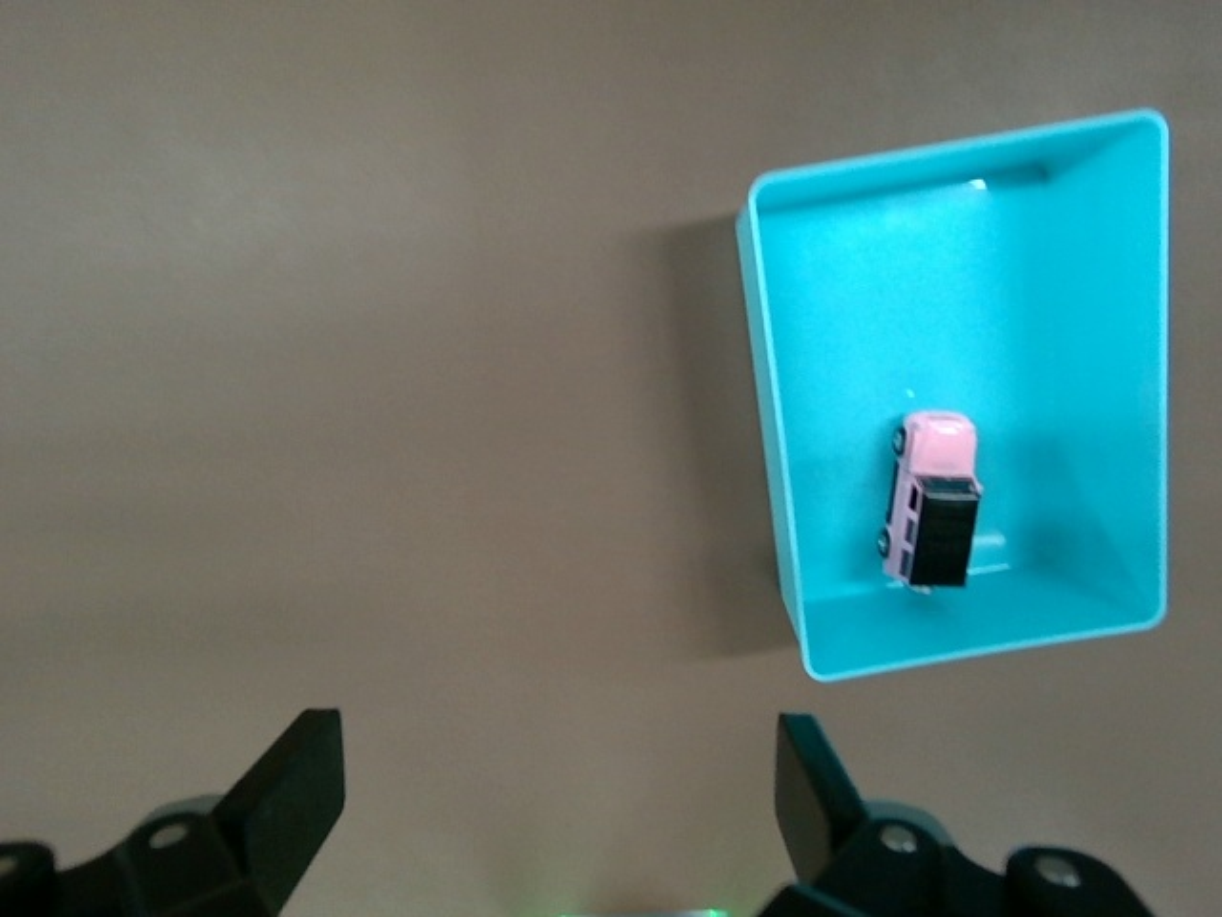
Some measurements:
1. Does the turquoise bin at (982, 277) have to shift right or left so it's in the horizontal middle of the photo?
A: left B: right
A
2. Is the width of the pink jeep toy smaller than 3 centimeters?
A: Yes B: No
B
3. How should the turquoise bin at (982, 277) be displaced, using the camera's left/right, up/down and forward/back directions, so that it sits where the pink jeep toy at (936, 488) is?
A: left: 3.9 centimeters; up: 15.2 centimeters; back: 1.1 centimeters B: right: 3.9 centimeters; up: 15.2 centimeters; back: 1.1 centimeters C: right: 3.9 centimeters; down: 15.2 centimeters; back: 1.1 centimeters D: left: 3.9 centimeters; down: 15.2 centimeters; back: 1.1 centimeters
D
